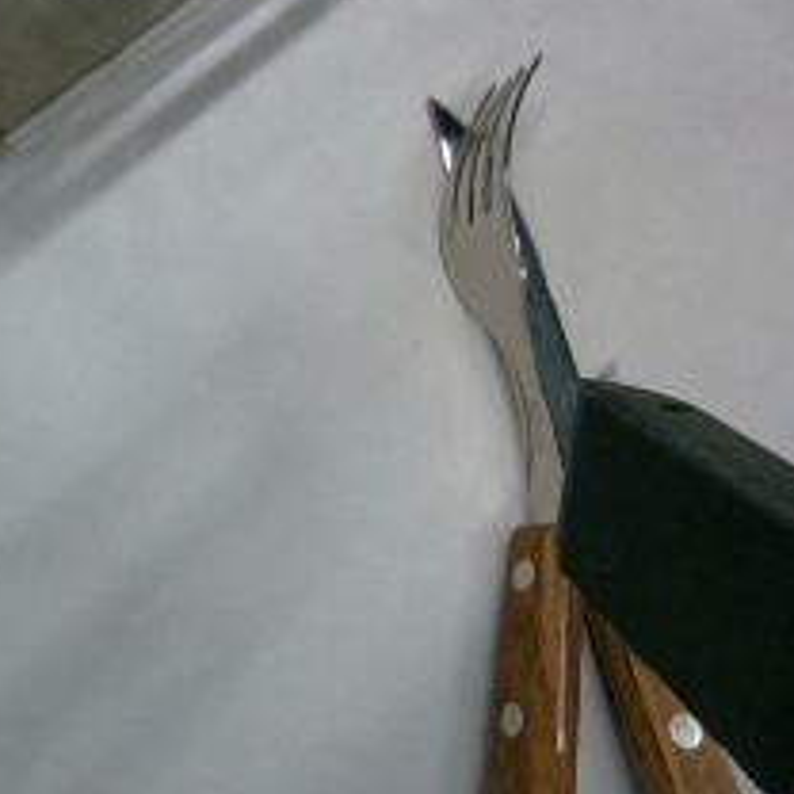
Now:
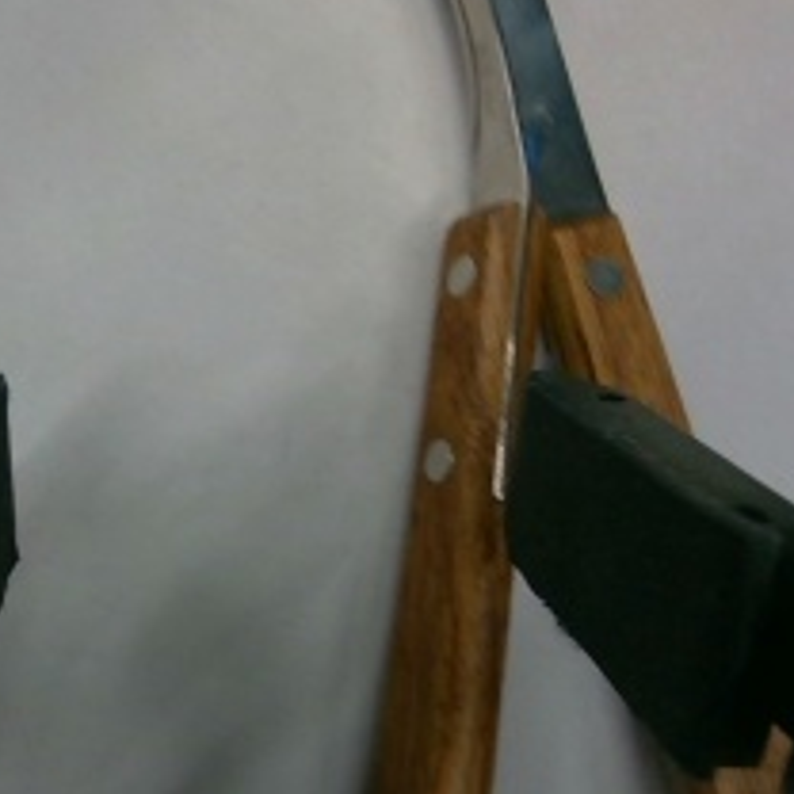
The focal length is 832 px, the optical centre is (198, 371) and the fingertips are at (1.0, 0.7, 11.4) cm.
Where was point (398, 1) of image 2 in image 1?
[469, 362]
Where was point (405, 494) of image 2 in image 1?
[484, 744]
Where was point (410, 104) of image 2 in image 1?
[479, 438]
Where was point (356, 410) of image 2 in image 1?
[442, 672]
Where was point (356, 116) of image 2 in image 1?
[440, 445]
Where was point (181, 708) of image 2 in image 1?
out of view
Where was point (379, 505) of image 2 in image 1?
[464, 752]
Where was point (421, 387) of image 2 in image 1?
[493, 658]
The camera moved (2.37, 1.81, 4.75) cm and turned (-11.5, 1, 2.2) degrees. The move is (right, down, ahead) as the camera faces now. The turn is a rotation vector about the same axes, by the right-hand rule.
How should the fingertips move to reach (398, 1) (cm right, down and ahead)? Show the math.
Same point in image 1: (469, 362)
Lens distortion: small
With the camera's turn undone = (469, 362) rotated by (11.5, -1, -2.2) degrees = (455, 182)
Shift in y = 182 − 1 = 181 px
Pixels from centre = 182 − 371 = -189 px
Depth = (focal length × move down − pixels from centre × move ahead) ÷ shift = (832 × 1.81 − (-189) × 4.75) ÷ 181 = (1505.92 − (-897.75)) ÷ 181 = 2403.67 ÷ 181 = 13.3 cm
Right of the camera = (x − centre x) × depth ÷ focal length = (398 − 198) × 13.3 ÷ 832 = 3.2 cm
Down from the camera = (y − centre y) × depth ÷ focal length = (1 − 371) × 13.3 ÷ 832 = -5.9 cm
Offset = (right, down, depth) − fingertips = (3.2, -5.9, 13.3) − (1.0, 0.7, 11.4) = (2.2, -6.6, 1.9) cm
Is that point where the fingertips would close? no
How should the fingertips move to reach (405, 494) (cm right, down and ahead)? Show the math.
Same point in image 1: (484, 744)
Lens distortion: small
With the camera's turn undone = (484, 744) rotated by (11.5, -1, -2.2) degrees = (460, 546)
Shift in x = 460 − 405 = 55 px
Pixels from centre = 460 − 198 = 262 px
Depth = (focal length × move right − pixels from centre × move ahead) ÷ shift = (832 × 2.37 − 262 × 4.75) ÷ 55 = (1971.84 − 1244.5) ÷ 55 = 727.34 ÷ 55 = 13.2 cm
Right of the camera = (x − centre x) × depth ÷ focal length = (405 − 198) × 13.2 ÷ 832 = 3.3 cm
Down from the camera = (y − centre y) × depth ÷ focal length = (494 − 371) × 13.2 ÷ 832 = 2.0 cm
Offset = (right, down, depth) − fingertips = (3.3, 2.0, 13.2) − (1.0, 0.7, 11.4) = (2.3, 1.3, 1.8) cm
Is that point where the fingertips would close? maybe
